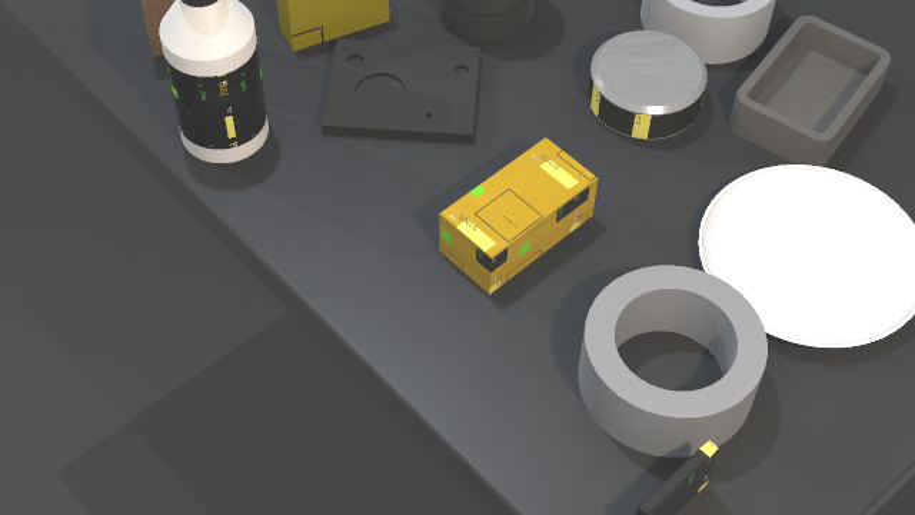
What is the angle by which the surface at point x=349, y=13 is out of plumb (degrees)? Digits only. 0
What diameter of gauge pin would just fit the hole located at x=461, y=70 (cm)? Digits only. 1.2
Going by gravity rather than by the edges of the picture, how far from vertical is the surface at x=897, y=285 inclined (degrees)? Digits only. 73
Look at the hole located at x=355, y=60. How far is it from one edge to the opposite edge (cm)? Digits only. 1.3
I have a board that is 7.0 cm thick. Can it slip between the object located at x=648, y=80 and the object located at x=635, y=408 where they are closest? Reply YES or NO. YES
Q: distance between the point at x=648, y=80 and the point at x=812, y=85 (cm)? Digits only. 13.4
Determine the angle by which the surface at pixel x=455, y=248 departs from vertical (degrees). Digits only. 0
